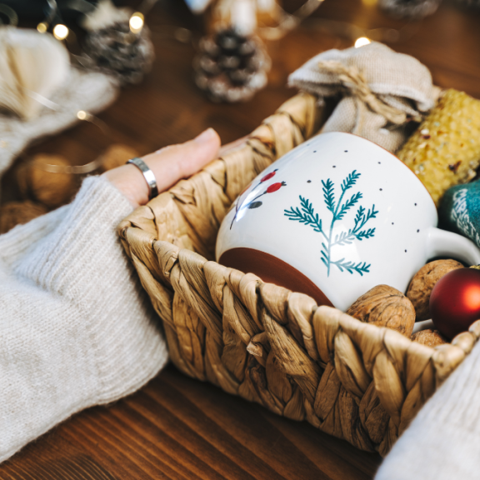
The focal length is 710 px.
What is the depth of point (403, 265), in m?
0.38
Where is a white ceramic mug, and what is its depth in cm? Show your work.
Location: (337, 222)
Edge pixels: (224, 219), (475, 245)
Size in pixels = sqrt((475 - 224)^2 + (245 - 219)^2) = 252 px
Physical size: about 13.1 cm
Distance from the camera = focal length * physical size / size in pixels = 710 * 13.1 / 252 = 36.9 cm
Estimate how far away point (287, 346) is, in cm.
34.0
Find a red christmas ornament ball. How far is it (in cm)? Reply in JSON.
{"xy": [462, 300], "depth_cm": 34.5}
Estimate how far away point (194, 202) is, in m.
0.41
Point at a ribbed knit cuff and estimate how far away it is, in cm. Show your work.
Location: (104, 289)
Edge pixels: (77, 194), (133, 390)
Size in pixels = sqrt((133 - 77)^2 + (390 - 194)^2) = 204 px
Physical size: about 10.9 cm
Distance from the camera = focal length * physical size / size in pixels = 710 * 10.9 / 204 = 37.9 cm
